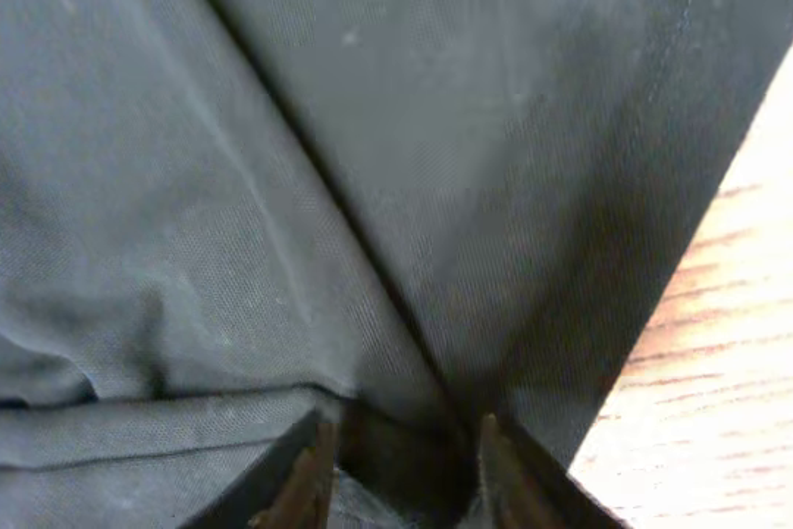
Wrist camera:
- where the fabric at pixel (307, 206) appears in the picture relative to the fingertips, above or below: above
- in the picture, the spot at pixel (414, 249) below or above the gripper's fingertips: above
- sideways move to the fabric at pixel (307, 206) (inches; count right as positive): -1
